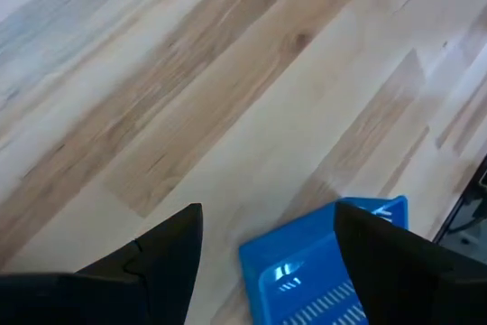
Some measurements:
**Question:** Which horizontal and vertical shift centers the end effector on the blue basket at (298, 283)?
**Answer:** right: 4.4 cm, down: 15.1 cm

**Question:** Along the approach direction, how far must the gripper still advance to reach the blue basket at (298, 283)?
**Answer:** 13.3 cm

